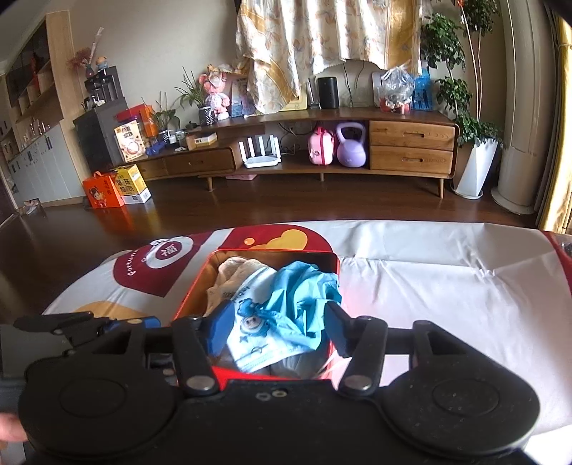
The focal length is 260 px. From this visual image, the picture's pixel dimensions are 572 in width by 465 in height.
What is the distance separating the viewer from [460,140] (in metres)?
1.095

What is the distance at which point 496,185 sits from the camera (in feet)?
4.383

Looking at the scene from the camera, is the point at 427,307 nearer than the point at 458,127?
Yes

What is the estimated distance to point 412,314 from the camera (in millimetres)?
308

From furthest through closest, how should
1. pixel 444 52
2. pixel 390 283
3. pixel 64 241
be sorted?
pixel 64 241 → pixel 444 52 → pixel 390 283

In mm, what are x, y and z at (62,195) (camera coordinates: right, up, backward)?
(-2673, 594, -2426)

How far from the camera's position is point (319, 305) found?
24.9cm

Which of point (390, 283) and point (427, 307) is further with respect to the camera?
point (390, 283)

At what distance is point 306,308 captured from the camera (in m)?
0.250

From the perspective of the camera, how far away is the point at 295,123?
1705 mm

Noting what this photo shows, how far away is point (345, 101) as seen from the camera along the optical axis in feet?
4.990

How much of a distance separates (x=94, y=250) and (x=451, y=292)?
1975 millimetres

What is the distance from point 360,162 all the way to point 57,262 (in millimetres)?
2257

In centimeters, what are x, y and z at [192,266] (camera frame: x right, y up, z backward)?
(-15.6, -4.1, -45.5)

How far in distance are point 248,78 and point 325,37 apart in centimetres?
55.1

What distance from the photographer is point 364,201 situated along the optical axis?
57.82 inches

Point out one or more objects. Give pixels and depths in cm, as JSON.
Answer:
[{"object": "glove", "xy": [304, 297], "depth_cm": 25.5}]

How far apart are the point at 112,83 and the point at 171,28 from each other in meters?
0.770
